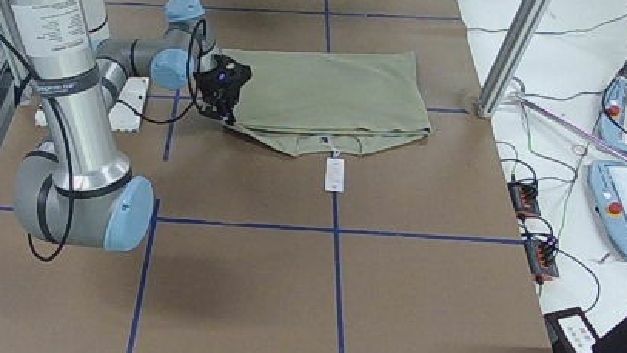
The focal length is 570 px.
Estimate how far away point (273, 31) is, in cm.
164.4
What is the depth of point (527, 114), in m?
1.583
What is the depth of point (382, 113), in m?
1.443
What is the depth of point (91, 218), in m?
0.832
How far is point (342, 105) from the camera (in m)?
1.455
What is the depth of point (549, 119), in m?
1.582
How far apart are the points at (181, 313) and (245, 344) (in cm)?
14.2
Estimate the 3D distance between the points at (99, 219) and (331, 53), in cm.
100.1
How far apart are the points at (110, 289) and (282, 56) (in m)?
0.820
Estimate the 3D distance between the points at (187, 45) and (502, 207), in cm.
77.6
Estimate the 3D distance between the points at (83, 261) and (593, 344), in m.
1.015
